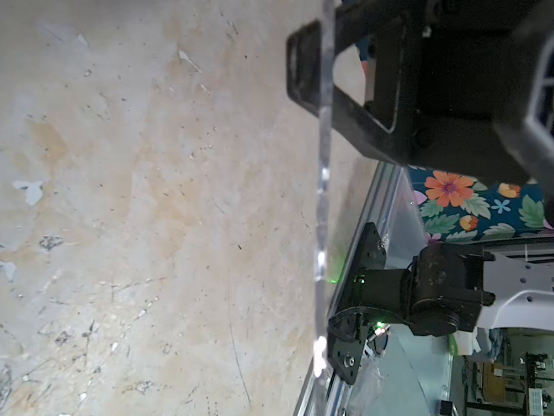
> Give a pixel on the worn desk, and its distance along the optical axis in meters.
(42, 259), 0.191 m
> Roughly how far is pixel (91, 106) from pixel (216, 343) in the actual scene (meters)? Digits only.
0.160
